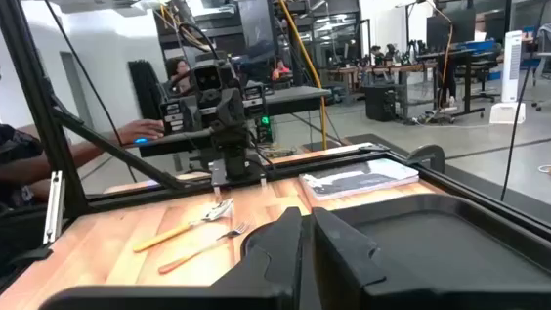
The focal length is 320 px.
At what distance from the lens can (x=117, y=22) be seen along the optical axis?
4.614 meters

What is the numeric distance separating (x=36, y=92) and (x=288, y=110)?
0.821 metres

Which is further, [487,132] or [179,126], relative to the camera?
[487,132]

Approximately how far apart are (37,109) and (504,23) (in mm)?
6032

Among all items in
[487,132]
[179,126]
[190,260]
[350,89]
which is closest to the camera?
[190,260]

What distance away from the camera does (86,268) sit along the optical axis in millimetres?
487

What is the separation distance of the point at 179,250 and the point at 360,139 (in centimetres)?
360.0

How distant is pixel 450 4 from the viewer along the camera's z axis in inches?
184.39

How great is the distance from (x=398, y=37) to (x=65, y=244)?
544.2 centimetres

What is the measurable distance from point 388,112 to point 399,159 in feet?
13.420

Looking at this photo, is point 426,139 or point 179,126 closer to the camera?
point 179,126

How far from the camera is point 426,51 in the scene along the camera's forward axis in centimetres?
433.0

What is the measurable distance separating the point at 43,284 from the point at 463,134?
3.984 meters

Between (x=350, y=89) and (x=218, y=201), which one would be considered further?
(x=350, y=89)

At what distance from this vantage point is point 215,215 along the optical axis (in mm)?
597

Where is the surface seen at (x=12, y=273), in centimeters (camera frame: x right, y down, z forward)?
(-41.9, 18.9, 50.0)

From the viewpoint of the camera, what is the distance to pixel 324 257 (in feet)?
0.292

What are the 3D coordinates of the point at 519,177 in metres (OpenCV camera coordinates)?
(1.932, 0.178, 2.459)

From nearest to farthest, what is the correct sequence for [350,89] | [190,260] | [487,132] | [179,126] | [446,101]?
[190,260]
[179,126]
[487,132]
[446,101]
[350,89]

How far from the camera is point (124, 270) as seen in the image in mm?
466

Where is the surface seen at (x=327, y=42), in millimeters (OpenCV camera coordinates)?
(844, -1803, 5134)

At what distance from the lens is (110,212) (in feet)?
2.253

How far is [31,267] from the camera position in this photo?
20.03 inches
